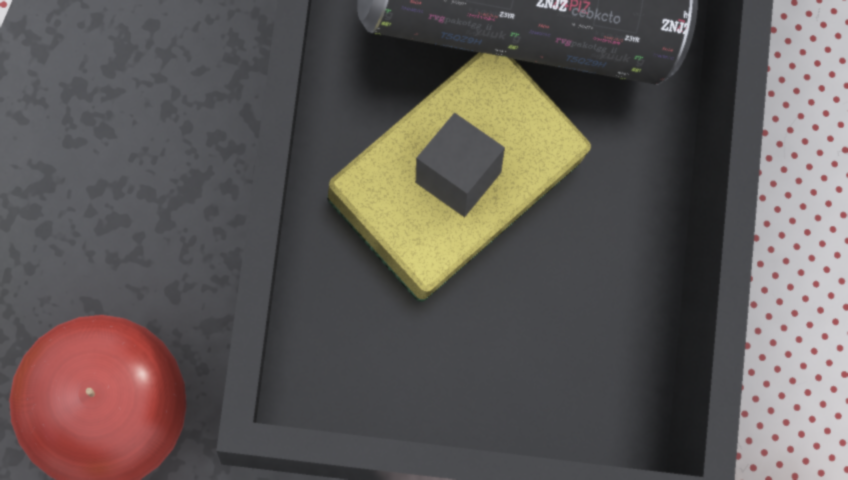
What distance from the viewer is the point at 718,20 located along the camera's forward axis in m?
0.810

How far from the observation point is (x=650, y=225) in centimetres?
81.8

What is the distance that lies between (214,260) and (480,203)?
11.8 cm

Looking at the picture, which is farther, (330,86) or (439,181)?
(330,86)

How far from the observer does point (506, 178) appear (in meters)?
0.784

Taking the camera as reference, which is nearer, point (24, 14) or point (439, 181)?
point (439, 181)

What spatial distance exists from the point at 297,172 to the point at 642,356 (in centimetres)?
16.8

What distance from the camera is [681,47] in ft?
2.532

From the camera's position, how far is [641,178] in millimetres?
821

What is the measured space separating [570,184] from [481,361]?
0.287 feet

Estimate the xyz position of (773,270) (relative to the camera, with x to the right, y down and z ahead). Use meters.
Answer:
(0.153, 0.013, 0.822)

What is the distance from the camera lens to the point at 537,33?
0.761m

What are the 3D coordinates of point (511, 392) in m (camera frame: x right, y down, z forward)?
(0.037, 0.065, 0.799)

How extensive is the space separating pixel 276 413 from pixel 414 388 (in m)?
0.059

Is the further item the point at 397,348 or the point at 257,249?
the point at 397,348

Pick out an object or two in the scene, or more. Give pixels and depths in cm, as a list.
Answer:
- sponge (420, 218): 77.8 cm

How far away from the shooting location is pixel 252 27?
823mm

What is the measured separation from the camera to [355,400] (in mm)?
793
